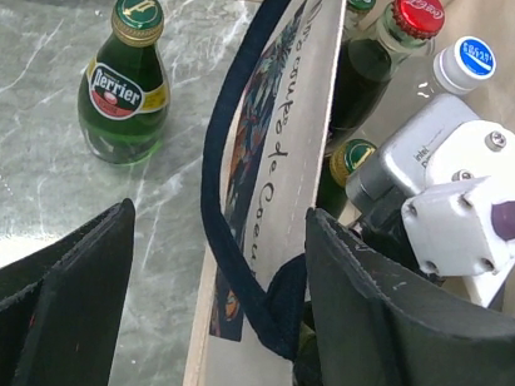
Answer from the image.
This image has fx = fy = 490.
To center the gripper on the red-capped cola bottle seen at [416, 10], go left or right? right
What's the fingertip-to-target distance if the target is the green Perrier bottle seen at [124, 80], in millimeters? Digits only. 180
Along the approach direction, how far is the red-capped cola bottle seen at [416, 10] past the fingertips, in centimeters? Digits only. 12.8
